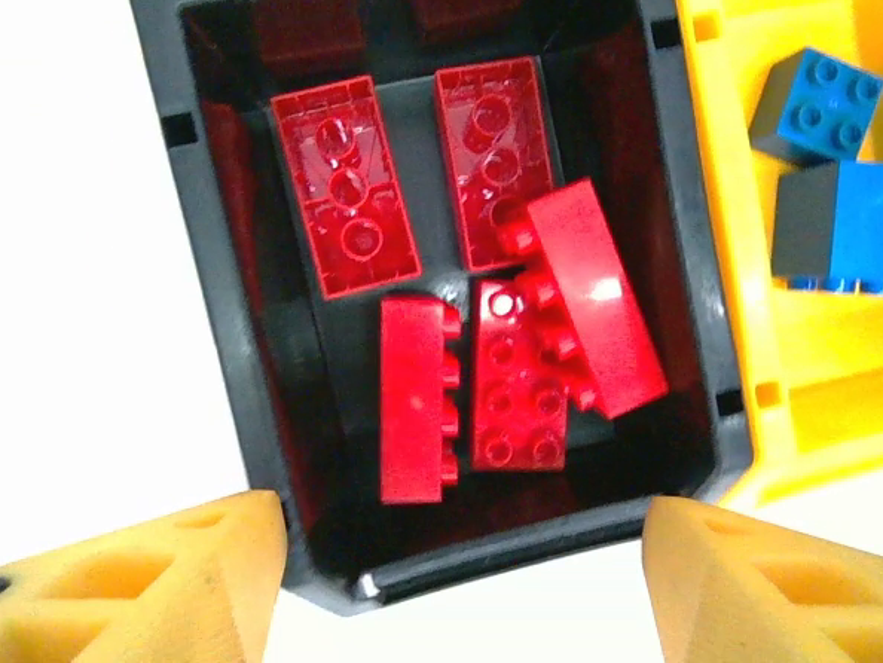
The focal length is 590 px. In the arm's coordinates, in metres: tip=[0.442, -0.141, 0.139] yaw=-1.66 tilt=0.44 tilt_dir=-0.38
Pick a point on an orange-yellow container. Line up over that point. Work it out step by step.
Orange-yellow container: pixel (845, 372)
Spot straight below the gripper: (426, 412)
Offset right in the image ≈ 0.166 m
Offset up in the image ≈ 0.007 m
Image right, in the arm's axes = (cos(yaw), sin(yaw)) = (cos(-1.66), sin(-1.66)) = (-0.089, -0.996)
Image up, in the arm's axes = (-sin(yaw), cos(yaw)) = (0.996, -0.089)
Move = offset right × image right + offset up × image up = 0.166 × (-0.089, -0.996) + 0.007 × (0.996, -0.089) = (-0.008, -0.166) m
New position = tip + move = (0.442, -0.141) + (-0.008, -0.166) = (0.434, -0.307) m
Length of the move = √((-0.008)² + (-0.166)²) = 0.166 m
Lined up already (within 0.02 m)? 0.166 ≥ 0.02, so no
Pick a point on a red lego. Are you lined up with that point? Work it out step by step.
Red lego: pixel (332, 134)
Spot straight below the gripper: (426, 412)
Offset right in the image ≈ -0.029 m
Offset up in the image ≈ 0.086 m
Image right, in the arm's axes = (cos(yaw), sin(yaw)) = (cos(-1.66), sin(-1.66)) = (-0.089, -0.996)
Image up, in the arm's axes = (-sin(yaw), cos(yaw)) = (0.996, -0.089)
Move = offset right × image right + offset up × image up = -0.029 × (-0.089, -0.996) + 0.086 × (0.996, -0.089) = (0.088, 0.021) m
New position = tip + move = (0.442, -0.141) + (0.088, 0.021) = (0.530, -0.120) m
Length of the move = √(0.088² + 0.021²) = 0.090 m
Lined up (within 0.02 m)? 0.090 ≥ 0.02, so no
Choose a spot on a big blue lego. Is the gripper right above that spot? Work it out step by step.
Big blue lego: pixel (818, 98)
Spot straight below the gripper: (426, 412)
Offset right in the image ≈ 0.135 m
Offset up in the image ≈ 0.104 m
Image right, in the arm's axes = (cos(yaw), sin(yaw)) = (cos(-1.66), sin(-1.66)) = (-0.089, -0.996)
Image up, in the arm's axes = (-sin(yaw), cos(yaw)) = (0.996, -0.089)
Move = offset right × image right + offset up × image up = 0.135 × (-0.089, -0.996) + 0.104 × (0.996, -0.089) = (0.092, -0.144) m
New position = tip + move = (0.442, -0.141) + (0.092, -0.144) = (0.534, -0.285) m
Length of the move = √(0.092² + (-0.144)²) = 0.171 m
Lined up (within 0.02 m)? 0.171 ≥ 0.02, so no
